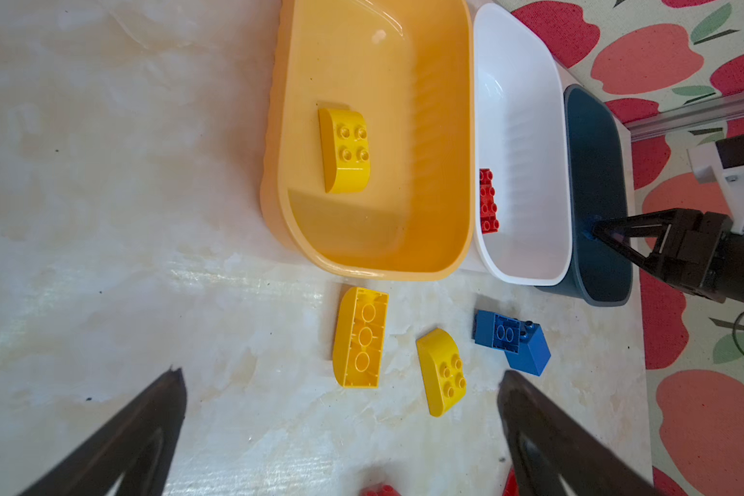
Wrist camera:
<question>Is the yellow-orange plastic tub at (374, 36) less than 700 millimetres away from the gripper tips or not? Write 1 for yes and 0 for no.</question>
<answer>1</answer>
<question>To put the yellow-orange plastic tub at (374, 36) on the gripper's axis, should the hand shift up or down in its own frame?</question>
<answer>up</answer>
